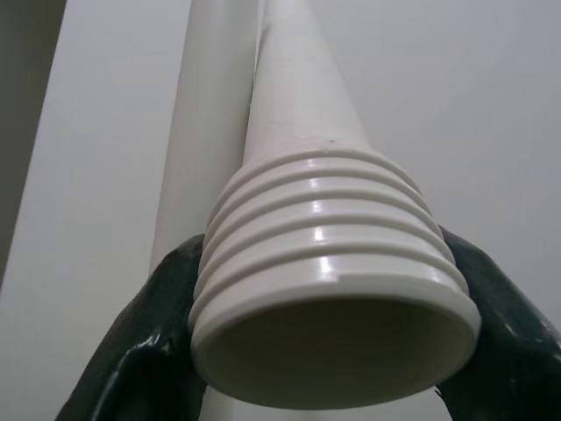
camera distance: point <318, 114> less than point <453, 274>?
Nope.
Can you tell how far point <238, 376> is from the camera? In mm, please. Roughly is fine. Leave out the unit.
68
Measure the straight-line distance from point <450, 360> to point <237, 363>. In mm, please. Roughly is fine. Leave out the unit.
38
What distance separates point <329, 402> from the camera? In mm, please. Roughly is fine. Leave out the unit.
71
